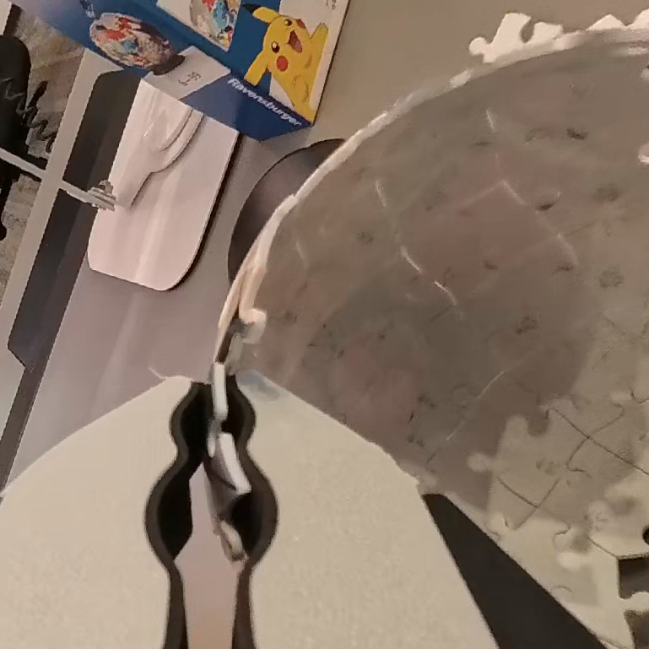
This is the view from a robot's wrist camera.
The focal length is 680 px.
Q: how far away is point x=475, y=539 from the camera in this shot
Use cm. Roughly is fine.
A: approx. 9 cm
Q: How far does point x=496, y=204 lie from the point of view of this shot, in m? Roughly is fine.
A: approx. 0.17 m
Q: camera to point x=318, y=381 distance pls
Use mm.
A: approx. 179 mm
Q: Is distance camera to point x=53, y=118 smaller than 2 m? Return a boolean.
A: false
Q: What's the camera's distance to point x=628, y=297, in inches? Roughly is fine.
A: approx. 7 in
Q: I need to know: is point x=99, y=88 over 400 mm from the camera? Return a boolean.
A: true
